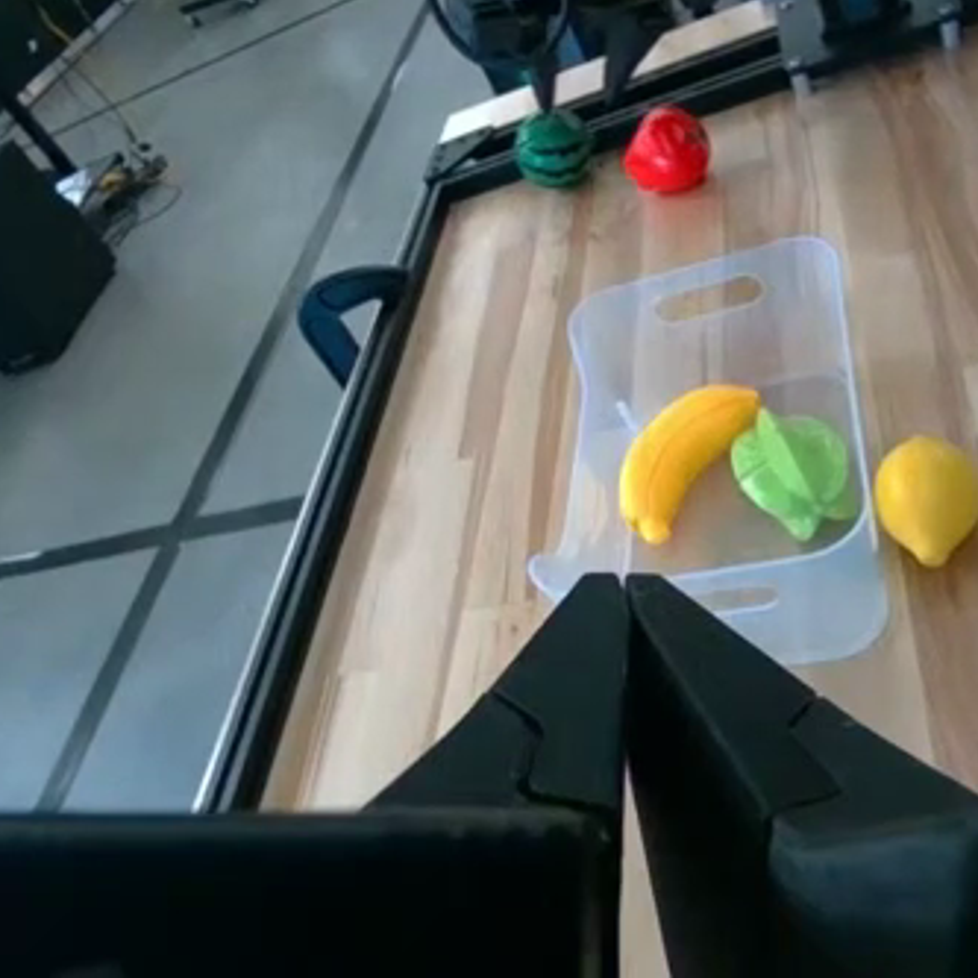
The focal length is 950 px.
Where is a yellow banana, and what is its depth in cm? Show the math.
Location: (697, 430)
Edge pixels: (628, 520), (727, 385)
Size in the image = √((727 - 628)² + (520 - 385)²) = 167 px
Actual size ≈ 8.3 cm
Distance from the camera = focal length × actual size / size in the image = 950 × 8.3 / 167 = 47.2 cm
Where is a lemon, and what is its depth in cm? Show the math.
Location: (926, 477)
Edge pixels: (885, 456), (968, 531)
Size in the image = √((968 - 885)² + (531 - 456)²) = 112 px
Actual size ≈ 4.5 cm
Distance from the camera = focal length × actual size / size in the image = 950 × 4.5 / 112 = 38.2 cm
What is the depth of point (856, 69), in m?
0.72
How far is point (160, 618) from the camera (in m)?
2.10
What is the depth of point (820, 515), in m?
0.43
